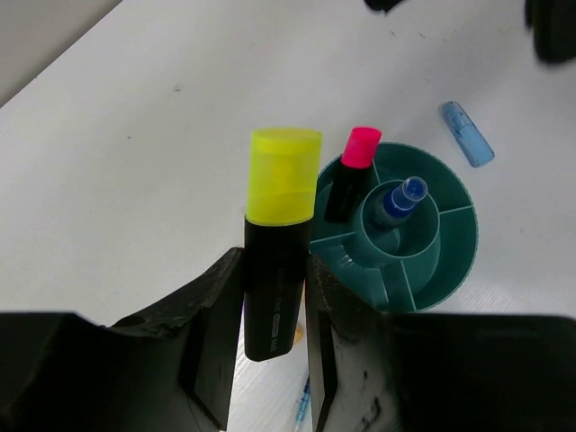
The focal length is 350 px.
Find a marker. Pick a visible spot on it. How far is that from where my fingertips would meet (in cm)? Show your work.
Where the fingertips would meet: pixel (273, 258), depth ≈ 14.9 cm
Marker: pixel (284, 175), depth ≈ 12.1 cm
Ahead = object depth - fingertip depth = 12.1 - 14.9 = -2.8 cm
Right of the fingertips ≈ 0.5 cm
Down from the fingertips ≈ -3.1 cm
Straight-line distance = sqrt(ahead^2 + right^2 + down^2) = sqrt((-2.8)^2 + 0.5^2 + (-3.1)^2) = 4.2 cm
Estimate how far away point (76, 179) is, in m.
0.402
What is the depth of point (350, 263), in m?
0.352
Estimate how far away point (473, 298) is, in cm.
37.8
